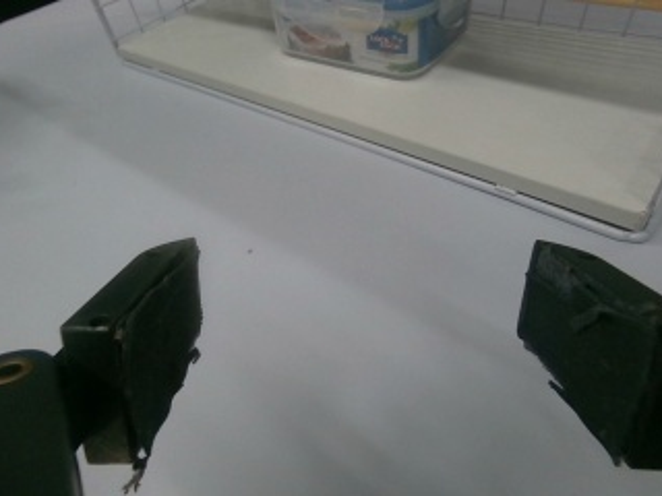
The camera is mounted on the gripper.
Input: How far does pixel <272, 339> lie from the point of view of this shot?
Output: I'd estimate 0.18 meters.
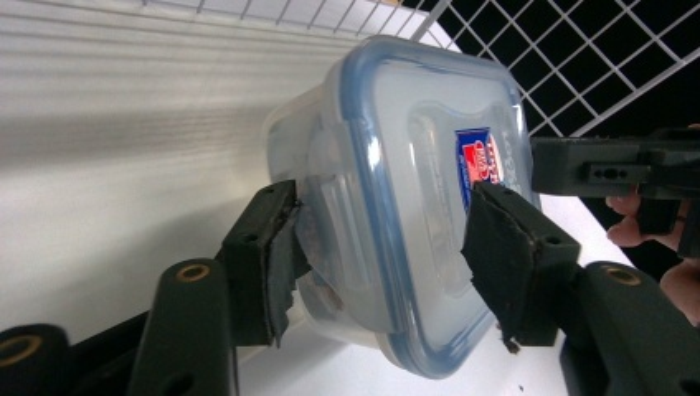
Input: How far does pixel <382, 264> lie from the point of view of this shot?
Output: I'd estimate 0.07 meters.
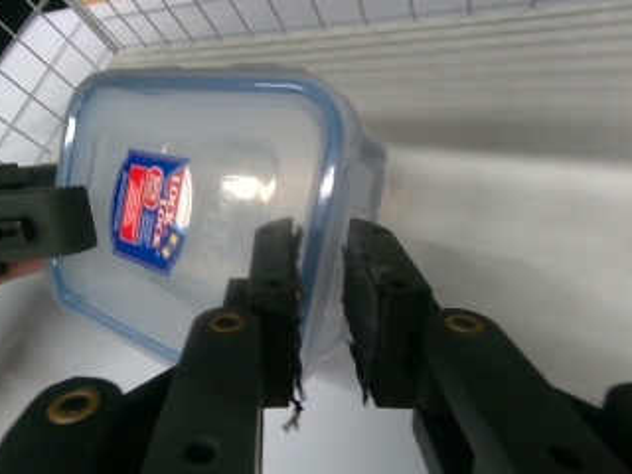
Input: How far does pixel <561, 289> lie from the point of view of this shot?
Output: I'd estimate 0.14 meters.
